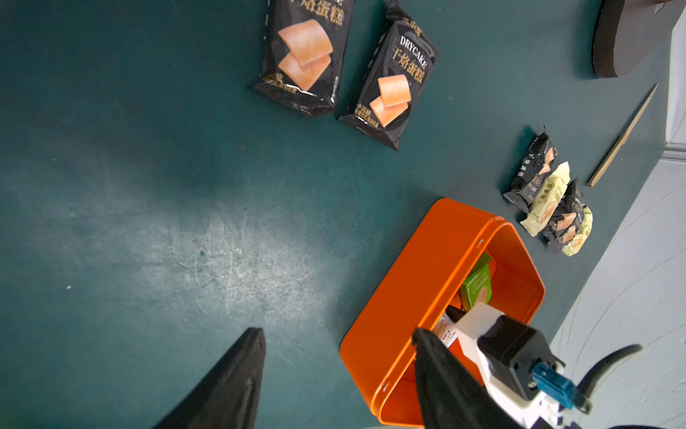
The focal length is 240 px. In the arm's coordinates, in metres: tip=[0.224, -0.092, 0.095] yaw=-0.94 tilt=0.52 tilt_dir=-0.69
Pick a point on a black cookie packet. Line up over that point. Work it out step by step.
Black cookie packet: pixel (401, 66)
Spot straight below the gripper: (280, 249)
Gap right in the picture ≈ 0.082 m
Gap up in the picture ≈ 0.107 m
Picture right, in the arm's axes = (cos(yaw), sin(yaw)) = (cos(-0.94), sin(-0.94)) = (0.590, -0.808)
Picture up, in the arm's axes = (-sin(yaw), cos(yaw)) = (0.808, 0.590)
Move = gap right * picture right + gap up * picture up = 0.082 * (0.590, -0.808) + 0.107 * (0.808, 0.590) = (0.135, -0.003) m
Goal = tip + move = (0.224, -0.092) + (0.135, -0.003) = (0.359, -0.095) m
Length of the move = sqrt(0.135^2 + (-0.003)^2) = 0.135 m
Lined up before moving (within 0.02 m)? 0.135 >= 0.02, so no
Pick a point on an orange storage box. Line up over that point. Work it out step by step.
Orange storage box: pixel (458, 231)
Spot straight below the gripper: (280, 249)
Gap right in the picture ≈ 0.136 m
Gap up in the picture ≈ -0.004 m
Picture right, in the arm's axes = (cos(yaw), sin(yaw)) = (cos(-0.94), sin(-0.94)) = (0.590, -0.808)
Picture up, in the arm's axes = (-sin(yaw), cos(yaw)) = (0.808, 0.590)
Move = gap right * picture right + gap up * picture up = 0.136 * (0.590, -0.808) + (-0.004) * (0.808, 0.590) = (0.077, -0.112) m
Goal = tip + move = (0.224, -0.092) + (0.077, -0.112) = (0.301, -0.204) m
Length of the move = sqrt(0.077^2 + (-0.112)^2) = 0.136 m
Lined up before moving (within 0.02 m)? 0.136 >= 0.02, so no
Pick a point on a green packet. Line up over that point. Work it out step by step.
Green packet: pixel (475, 291)
Spot straight below the gripper: (280, 249)
Gap right in the picture ≈ 0.211 m
Gap up in the picture ≈ -0.098 m
Picture right, in the arm's axes = (cos(yaw), sin(yaw)) = (cos(-0.94), sin(-0.94)) = (0.590, -0.808)
Picture up, in the arm's axes = (-sin(yaw), cos(yaw)) = (0.808, 0.590)
Move = gap right * picture right + gap up * picture up = 0.211 * (0.590, -0.808) + (-0.098) * (0.808, 0.590) = (0.045, -0.228) m
Goal = tip + move = (0.224, -0.092) + (0.045, -0.228) = (0.269, -0.320) m
Length of the move = sqrt(0.045^2 + (-0.228)^2) = 0.232 m
Lined up before moving (within 0.02 m)? 0.232 >= 0.02, so no
